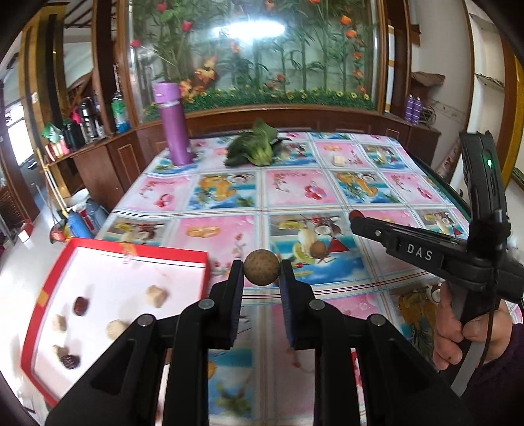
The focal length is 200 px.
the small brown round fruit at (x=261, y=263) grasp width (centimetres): 2
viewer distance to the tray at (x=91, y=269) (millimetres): 219
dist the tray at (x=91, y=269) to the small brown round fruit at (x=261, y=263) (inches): 11
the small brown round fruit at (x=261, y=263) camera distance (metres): 0.11
